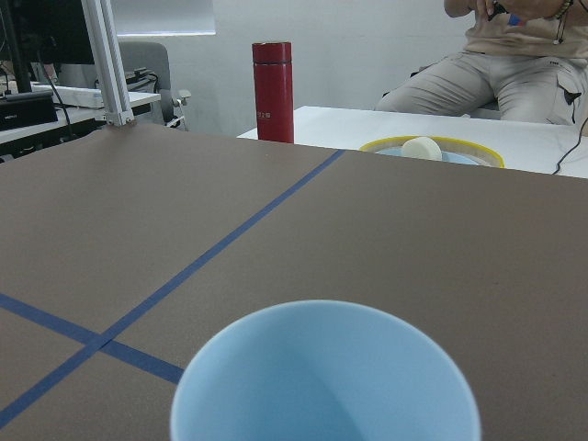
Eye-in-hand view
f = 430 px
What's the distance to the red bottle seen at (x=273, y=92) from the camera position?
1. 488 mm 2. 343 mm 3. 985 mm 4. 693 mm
4. 693 mm
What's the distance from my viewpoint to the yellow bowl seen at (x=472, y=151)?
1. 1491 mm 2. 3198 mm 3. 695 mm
3. 695 mm
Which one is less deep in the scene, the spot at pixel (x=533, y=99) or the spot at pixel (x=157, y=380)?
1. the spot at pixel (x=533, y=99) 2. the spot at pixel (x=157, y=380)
2. the spot at pixel (x=157, y=380)
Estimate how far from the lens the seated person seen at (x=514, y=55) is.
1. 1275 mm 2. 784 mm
1. 1275 mm
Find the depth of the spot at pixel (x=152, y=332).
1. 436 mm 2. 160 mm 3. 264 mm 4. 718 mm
3. 264 mm
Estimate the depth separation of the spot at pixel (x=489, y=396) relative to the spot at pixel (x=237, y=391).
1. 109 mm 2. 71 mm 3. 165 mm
2. 71 mm
